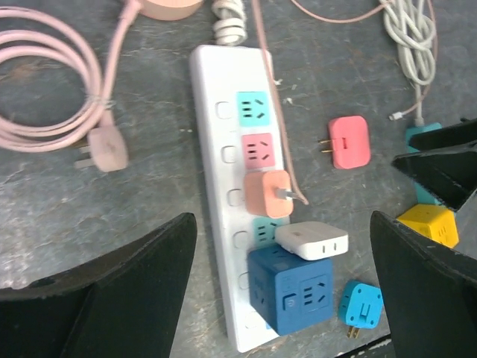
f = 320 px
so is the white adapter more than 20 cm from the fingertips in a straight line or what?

nope

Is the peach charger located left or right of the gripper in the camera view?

left

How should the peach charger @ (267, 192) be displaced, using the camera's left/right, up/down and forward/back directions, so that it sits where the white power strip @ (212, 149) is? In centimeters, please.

5.2 cm left, 3.9 cm up and 1.7 cm forward

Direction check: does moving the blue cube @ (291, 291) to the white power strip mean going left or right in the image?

left

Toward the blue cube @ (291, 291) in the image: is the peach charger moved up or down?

down

